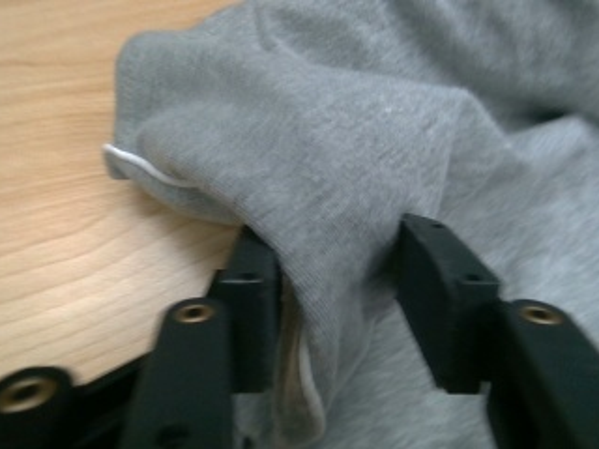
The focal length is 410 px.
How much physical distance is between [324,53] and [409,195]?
0.079m

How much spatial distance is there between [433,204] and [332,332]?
0.056m

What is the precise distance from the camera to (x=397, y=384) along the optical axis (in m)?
0.115

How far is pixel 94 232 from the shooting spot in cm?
15.3

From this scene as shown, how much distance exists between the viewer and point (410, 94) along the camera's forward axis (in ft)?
0.425

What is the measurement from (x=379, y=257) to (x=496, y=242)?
7.5cm

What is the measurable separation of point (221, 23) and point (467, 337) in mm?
141

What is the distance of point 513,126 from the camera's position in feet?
0.600

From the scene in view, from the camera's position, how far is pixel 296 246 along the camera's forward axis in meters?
0.091

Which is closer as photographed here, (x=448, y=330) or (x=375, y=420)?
(x=448, y=330)

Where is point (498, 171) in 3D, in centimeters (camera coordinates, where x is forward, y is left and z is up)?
(16.1, -7.9, 2.1)

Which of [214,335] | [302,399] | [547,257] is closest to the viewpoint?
[214,335]

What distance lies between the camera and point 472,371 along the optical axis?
75mm

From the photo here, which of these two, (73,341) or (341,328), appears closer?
(341,328)

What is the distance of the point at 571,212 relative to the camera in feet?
0.541

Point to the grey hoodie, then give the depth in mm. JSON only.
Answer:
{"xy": [392, 141], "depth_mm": 114}

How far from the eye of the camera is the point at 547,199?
0.166 metres

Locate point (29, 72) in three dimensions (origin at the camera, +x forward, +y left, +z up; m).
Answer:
(0.184, 0.123, 0.069)
